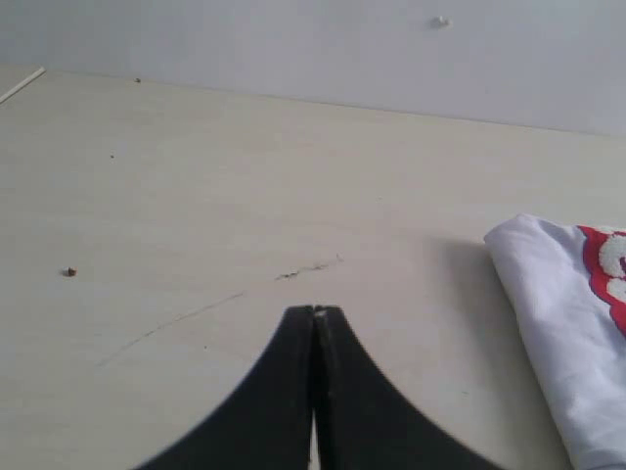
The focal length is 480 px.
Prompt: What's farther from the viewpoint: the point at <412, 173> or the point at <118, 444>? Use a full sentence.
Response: For the point at <412, 173> versus the point at <118, 444>, the deeper object is the point at <412, 173>.

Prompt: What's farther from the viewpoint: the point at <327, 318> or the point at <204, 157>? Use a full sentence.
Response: For the point at <327, 318> versus the point at <204, 157>, the deeper object is the point at <204, 157>.

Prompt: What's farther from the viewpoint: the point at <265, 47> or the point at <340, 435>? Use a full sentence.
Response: For the point at <265, 47> versus the point at <340, 435>, the deeper object is the point at <265, 47>.

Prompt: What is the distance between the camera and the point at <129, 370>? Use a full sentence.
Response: The z-distance from the camera to the point at <129, 370> is 302 mm.

